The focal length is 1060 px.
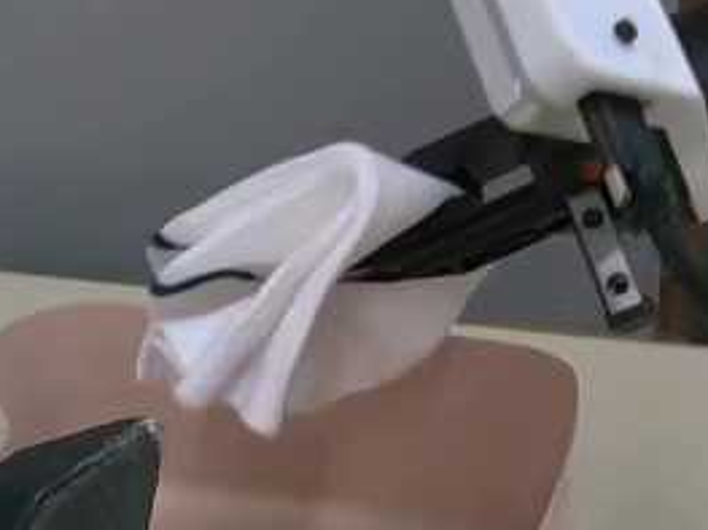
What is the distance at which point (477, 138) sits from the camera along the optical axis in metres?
0.30

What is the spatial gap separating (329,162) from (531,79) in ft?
0.23

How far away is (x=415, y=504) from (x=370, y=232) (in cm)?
19.6

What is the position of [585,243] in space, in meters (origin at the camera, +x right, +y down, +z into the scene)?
(0.059, -0.005, 0.267)

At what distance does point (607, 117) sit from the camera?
9.52 inches

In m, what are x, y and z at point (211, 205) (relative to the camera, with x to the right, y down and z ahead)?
(-0.040, -0.016, 0.307)

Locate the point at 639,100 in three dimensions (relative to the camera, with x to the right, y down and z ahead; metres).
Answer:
(0.067, -0.038, 0.248)

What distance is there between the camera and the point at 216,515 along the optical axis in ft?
1.54

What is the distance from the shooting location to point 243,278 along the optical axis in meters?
0.30

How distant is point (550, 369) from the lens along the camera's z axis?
373mm

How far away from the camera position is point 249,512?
0.47m

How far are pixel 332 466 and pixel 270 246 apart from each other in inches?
7.14

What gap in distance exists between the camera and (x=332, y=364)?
1.091 feet

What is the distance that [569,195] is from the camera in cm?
27.3

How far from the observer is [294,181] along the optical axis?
29.1 cm
